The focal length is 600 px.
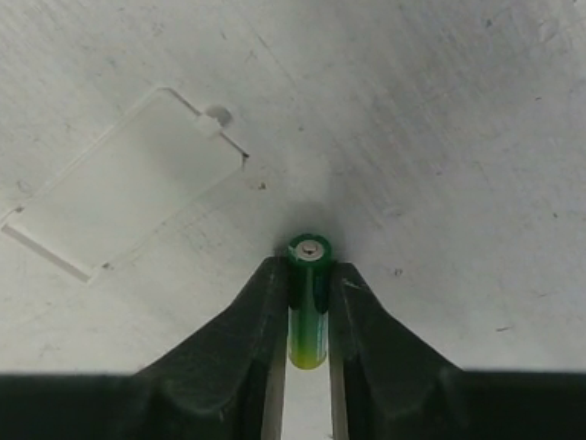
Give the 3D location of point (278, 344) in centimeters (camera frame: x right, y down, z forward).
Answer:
(-0.3, 2.3, 11.3)

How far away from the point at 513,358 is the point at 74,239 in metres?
0.126

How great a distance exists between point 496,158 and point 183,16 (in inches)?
2.71

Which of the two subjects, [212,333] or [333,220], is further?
[333,220]

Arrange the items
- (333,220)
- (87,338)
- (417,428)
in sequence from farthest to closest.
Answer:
(87,338) > (333,220) > (417,428)

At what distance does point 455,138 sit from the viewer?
122mm

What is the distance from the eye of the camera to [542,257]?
14.4 centimetres

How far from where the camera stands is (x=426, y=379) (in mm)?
77

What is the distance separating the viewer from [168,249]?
153 millimetres

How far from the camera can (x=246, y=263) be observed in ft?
0.504

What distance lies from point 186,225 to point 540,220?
83 millimetres

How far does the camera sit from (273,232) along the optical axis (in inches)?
5.72

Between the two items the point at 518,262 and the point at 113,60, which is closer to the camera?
the point at 113,60

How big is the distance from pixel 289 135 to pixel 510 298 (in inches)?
2.97

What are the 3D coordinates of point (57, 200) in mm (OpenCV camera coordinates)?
(-55, -5, 144)

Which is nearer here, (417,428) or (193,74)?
(417,428)

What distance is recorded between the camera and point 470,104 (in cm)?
11.6

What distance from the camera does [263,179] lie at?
13.4 centimetres

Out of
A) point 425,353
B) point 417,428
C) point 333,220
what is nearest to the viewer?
point 417,428

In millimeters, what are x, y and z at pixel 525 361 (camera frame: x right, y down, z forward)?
(68, 41, 174)

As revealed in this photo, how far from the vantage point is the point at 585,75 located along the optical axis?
0.359 ft

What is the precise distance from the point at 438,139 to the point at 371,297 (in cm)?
3.5

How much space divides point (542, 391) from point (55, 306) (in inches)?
6.39
